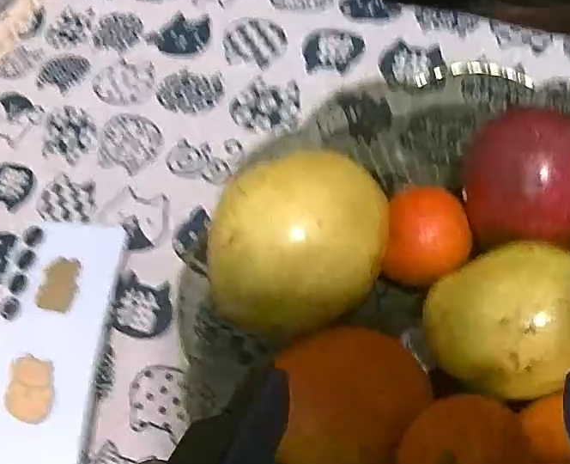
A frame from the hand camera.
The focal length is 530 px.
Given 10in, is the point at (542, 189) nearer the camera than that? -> Yes
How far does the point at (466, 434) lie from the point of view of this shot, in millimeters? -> Around 153mm
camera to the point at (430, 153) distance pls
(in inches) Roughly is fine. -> Around 11in
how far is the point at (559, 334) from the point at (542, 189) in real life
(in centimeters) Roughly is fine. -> Around 6cm
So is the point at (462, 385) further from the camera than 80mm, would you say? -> Yes
